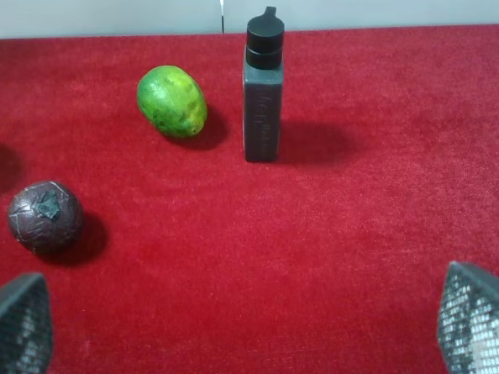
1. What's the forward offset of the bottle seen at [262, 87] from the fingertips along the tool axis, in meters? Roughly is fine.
0.33m
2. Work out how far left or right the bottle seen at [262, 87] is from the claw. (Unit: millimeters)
Right by 34mm
